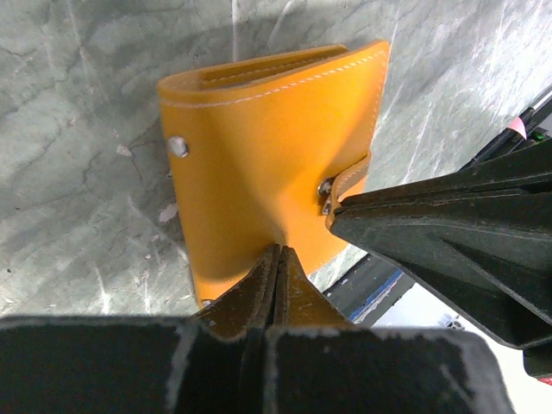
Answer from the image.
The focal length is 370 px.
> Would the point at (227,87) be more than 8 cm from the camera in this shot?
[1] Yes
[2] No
[1] Yes
